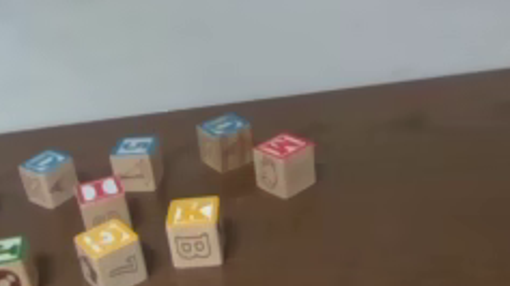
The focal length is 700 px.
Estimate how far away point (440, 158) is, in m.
0.480
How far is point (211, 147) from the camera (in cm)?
50.5
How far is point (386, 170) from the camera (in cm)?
47.5
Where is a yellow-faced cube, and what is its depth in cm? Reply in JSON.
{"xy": [194, 213], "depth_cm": 41.3}
